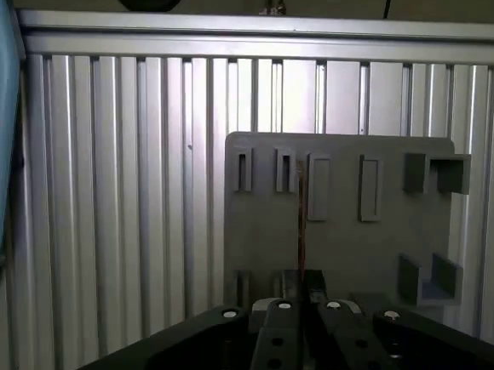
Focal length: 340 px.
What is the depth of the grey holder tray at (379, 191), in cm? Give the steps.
True span ≈ 20.4 cm
Edge pixels: (225, 218), (449, 222)
Apparent span = √((449 - 225)² + (222 - 218)²) = 224 px
Depth = focal length × true span / apparent span = 340 × 20.4 / 224 = 31.0 cm
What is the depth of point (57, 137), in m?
0.292
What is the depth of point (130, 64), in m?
0.290
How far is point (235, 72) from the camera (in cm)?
29.7
